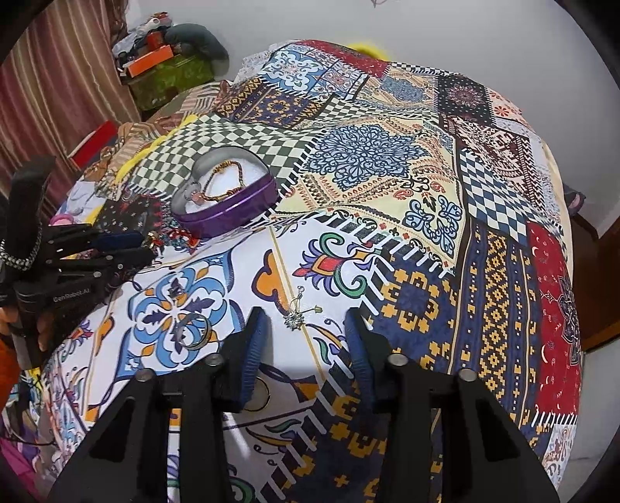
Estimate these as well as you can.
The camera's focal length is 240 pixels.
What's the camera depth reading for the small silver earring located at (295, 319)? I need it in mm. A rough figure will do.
126 millimeters
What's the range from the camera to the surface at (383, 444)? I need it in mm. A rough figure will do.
81 millimeters
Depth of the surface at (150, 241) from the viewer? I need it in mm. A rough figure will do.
218 millimeters
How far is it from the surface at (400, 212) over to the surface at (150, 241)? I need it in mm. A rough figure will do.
240 millimeters
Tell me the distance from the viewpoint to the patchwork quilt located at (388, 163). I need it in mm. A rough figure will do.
218 millimeters
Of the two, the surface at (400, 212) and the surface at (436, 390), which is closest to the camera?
the surface at (436, 390)
